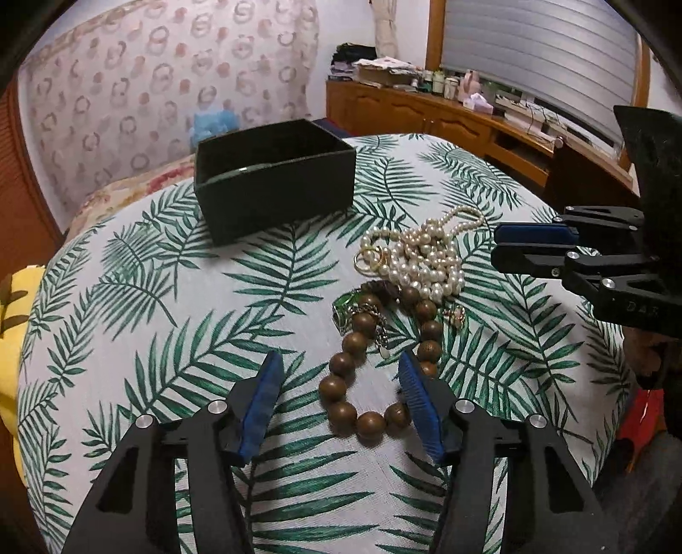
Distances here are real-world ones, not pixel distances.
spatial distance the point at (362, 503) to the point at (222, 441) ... 8 cm
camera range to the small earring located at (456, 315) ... 15 cm
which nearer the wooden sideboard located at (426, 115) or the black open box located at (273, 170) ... the black open box
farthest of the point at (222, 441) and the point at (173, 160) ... the point at (173, 160)
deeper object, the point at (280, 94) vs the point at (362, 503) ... the point at (280, 94)
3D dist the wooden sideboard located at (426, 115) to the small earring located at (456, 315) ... 152 cm
